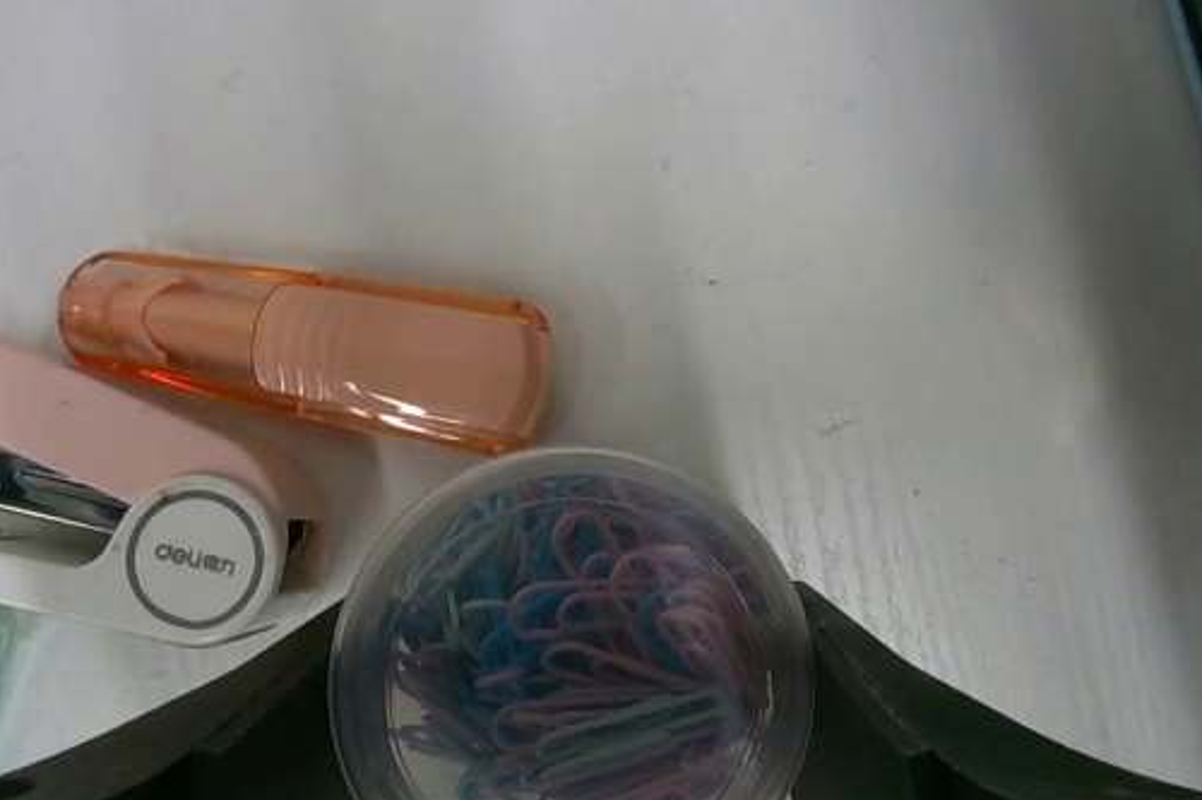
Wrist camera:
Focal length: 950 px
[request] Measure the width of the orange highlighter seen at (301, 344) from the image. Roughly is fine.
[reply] 25 mm
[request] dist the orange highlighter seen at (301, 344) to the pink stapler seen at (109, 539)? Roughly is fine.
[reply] 43 mm
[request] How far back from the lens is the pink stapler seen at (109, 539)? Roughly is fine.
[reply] 150 mm
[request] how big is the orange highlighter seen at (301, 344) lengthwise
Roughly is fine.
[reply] 85 mm
